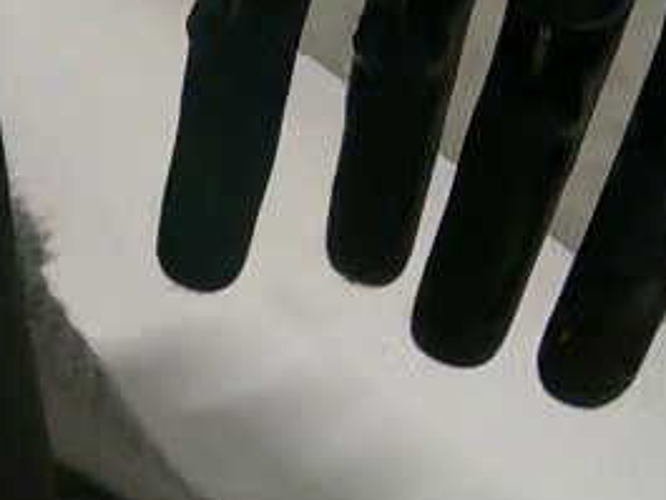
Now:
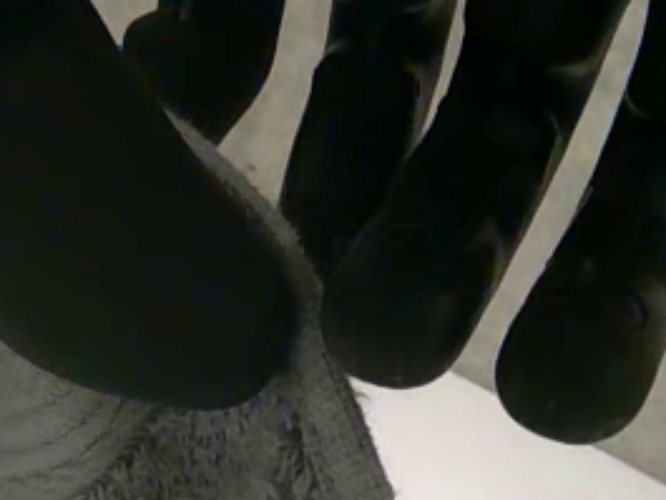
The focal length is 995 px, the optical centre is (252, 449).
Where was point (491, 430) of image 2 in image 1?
out of view
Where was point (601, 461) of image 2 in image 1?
out of view
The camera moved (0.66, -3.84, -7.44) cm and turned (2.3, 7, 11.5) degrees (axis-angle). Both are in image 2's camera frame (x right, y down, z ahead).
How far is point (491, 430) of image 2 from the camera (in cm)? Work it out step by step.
Match in image 1: out of view, so can't triangulate
Depth ≈ 57.0 cm
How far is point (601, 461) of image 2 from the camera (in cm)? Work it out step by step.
Match in image 1: out of view, so can't triangulate
Depth ≈ 60.3 cm
